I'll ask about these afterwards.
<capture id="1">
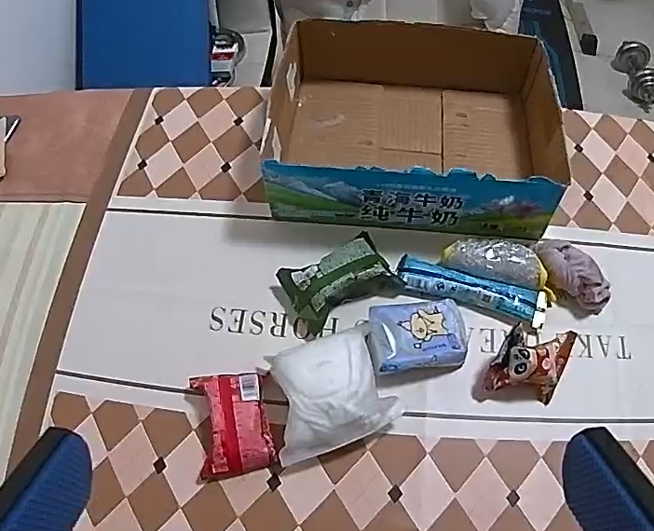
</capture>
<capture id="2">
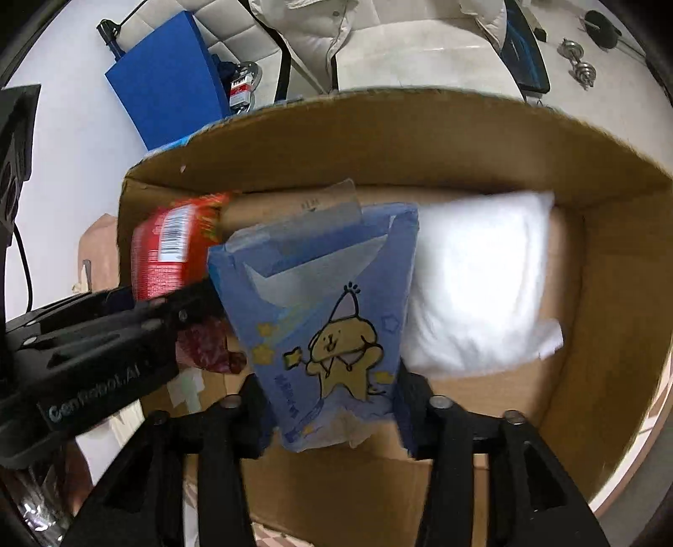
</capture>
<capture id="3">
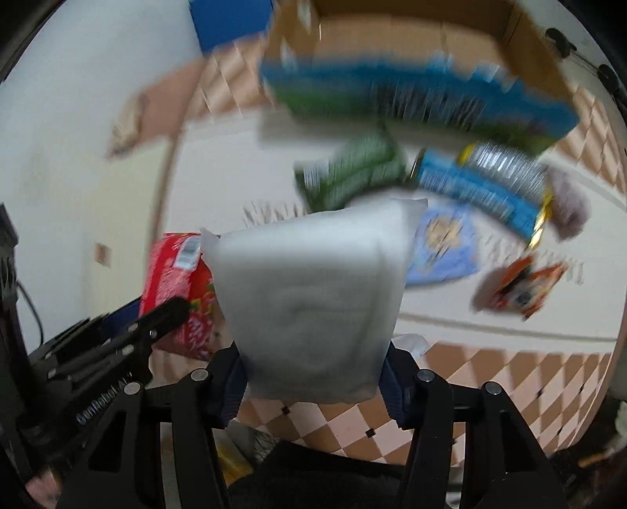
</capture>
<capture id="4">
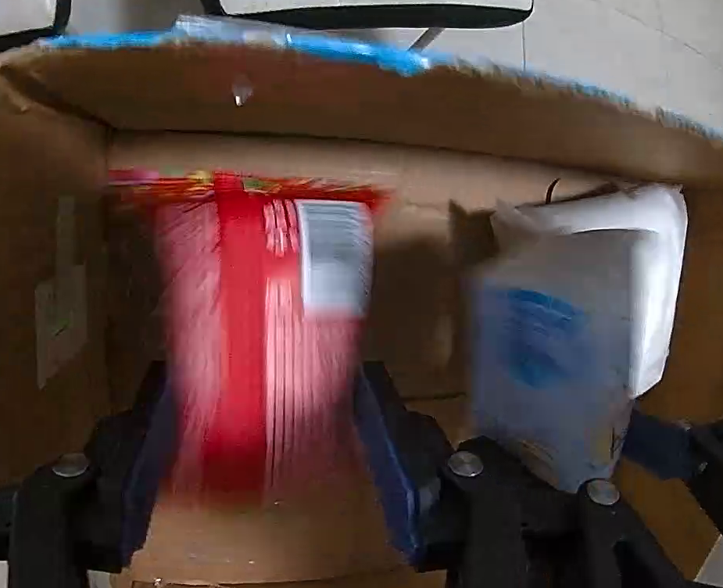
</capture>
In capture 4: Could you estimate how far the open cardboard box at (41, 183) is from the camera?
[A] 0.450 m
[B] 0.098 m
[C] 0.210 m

B

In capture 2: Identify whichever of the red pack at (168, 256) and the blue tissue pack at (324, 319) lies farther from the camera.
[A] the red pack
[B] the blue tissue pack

A

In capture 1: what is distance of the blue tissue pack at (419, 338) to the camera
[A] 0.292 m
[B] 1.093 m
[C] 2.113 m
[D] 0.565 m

D

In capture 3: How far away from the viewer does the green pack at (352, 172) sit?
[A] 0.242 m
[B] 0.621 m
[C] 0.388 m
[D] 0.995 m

A

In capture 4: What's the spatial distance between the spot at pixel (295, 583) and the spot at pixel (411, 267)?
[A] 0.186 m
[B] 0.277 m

A

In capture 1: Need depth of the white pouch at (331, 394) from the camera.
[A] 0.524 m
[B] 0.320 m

A

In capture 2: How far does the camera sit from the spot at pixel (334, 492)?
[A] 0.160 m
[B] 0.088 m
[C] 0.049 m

A

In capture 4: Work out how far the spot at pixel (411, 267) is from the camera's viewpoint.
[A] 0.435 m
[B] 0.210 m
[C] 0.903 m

B

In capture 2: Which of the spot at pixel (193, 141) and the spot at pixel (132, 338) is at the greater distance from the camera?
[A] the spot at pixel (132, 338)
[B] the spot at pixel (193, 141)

B

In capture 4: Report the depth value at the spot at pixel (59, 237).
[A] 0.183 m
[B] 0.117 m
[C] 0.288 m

B

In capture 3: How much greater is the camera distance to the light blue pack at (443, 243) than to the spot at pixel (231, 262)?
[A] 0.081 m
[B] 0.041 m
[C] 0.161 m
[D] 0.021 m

C

